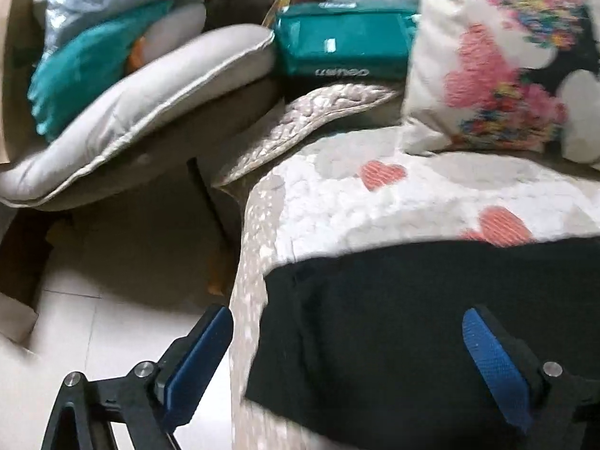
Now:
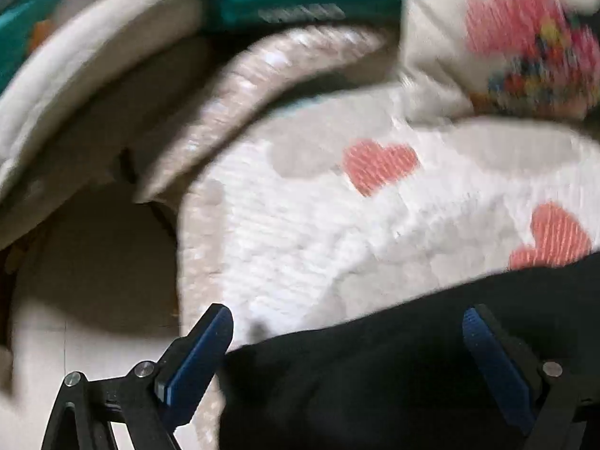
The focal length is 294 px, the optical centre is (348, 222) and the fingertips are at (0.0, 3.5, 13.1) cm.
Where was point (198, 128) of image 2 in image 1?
[268, 141]
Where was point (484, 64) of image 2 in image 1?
[456, 113]
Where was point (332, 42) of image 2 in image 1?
[360, 92]
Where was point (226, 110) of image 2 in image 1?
[287, 132]
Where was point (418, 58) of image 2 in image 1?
[413, 109]
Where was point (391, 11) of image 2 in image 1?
[401, 73]
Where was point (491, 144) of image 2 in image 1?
[458, 167]
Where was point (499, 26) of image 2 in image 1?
[467, 87]
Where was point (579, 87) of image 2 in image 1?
[530, 127]
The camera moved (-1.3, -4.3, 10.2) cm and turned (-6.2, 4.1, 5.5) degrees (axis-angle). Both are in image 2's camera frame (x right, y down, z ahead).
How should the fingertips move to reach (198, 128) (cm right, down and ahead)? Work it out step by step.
Match in image 1: (268, 141)
Lens distortion: too large to triangulate
Depth by eye ≈ 18.0 cm
Right of the camera ≈ -10.6 cm
Down from the camera ≈ -6.6 cm
Offset = (right, down, depth) - fingertips = (-10.6, -6.6, 18.0) - (0.0, 3.5, 13.1) = (-10.6, -10.1, 4.9) cm
If I closed now, would that point be between the fingertips? no
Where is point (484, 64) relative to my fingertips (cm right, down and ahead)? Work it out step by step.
Match in image 1: (456, 113)
Lens distortion: too large to triangulate
Depth by eye ≈ 15.9 cm
Right of the camera ≈ 9.0 cm
Down from the camera ≈ -10.5 cm
Offset = (right, down, depth) - fingertips = (9.0, -10.5, 15.9) - (0.0, 3.5, 13.1) = (9.0, -14.0, 2.8) cm
If I closed now, would that point be between the fingertips? no
